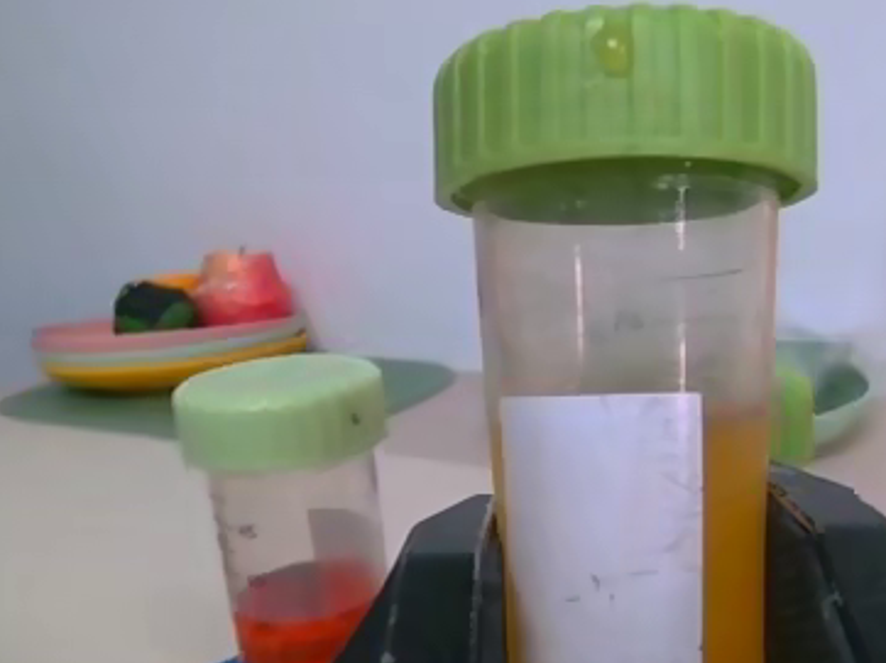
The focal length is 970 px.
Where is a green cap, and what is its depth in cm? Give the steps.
Pixel: (299, 412)
Edges: (176, 421), (386, 405)
Size in the image = sqrt((386 - 176)^2 + (421 - 405)^2) = 211 px
Physical size: about 3.4 cm
Distance = focal length * physical size / size in the image = 970 * 3.4 / 211 = 15.6 cm
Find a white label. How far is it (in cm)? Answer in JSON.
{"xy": [603, 473], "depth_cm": 7.6}
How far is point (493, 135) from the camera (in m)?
0.075
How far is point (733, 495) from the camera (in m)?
0.081
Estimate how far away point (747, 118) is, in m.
0.074
